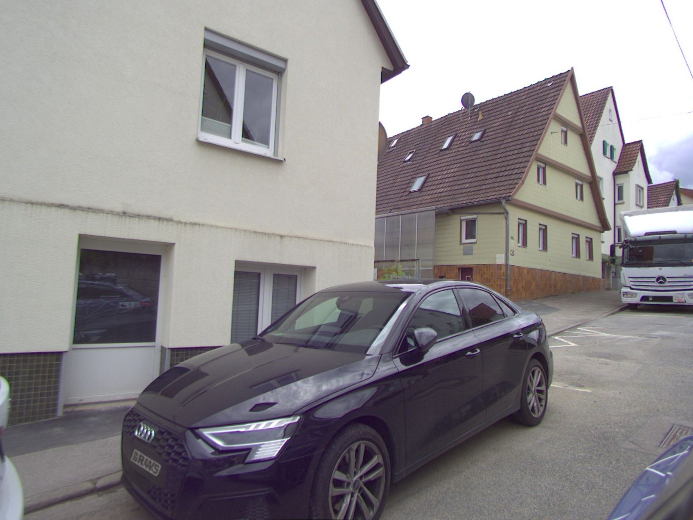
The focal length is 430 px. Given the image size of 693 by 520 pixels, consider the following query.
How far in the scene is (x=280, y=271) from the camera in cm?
617

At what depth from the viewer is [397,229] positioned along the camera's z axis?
20.7 meters

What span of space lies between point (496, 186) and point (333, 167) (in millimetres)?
14052

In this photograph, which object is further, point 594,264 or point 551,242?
point 594,264

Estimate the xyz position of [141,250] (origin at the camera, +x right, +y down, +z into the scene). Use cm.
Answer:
(-247, -11, 500)

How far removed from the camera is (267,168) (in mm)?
5785

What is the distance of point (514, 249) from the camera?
59.9 ft

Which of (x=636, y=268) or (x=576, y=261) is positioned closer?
(x=636, y=268)

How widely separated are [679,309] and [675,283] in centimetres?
87

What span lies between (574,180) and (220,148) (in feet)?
69.0

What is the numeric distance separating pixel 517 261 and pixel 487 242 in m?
1.40

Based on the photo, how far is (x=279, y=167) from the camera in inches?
232

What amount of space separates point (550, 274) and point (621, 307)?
4663mm

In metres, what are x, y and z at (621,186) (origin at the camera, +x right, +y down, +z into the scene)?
(20.80, -5.41, 34.28)

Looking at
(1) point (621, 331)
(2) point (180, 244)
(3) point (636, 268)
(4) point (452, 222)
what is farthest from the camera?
(4) point (452, 222)

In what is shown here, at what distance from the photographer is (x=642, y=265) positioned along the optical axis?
1514cm

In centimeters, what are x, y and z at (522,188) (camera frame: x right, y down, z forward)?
(738, -289, 1869)

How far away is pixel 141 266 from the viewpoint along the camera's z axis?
499 cm

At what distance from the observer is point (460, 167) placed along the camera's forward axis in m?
21.6

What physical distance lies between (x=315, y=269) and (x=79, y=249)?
3010 mm

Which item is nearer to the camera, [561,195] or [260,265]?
[260,265]

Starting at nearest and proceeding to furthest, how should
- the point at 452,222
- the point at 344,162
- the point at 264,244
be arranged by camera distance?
the point at 264,244, the point at 344,162, the point at 452,222

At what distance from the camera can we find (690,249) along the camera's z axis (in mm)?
15454
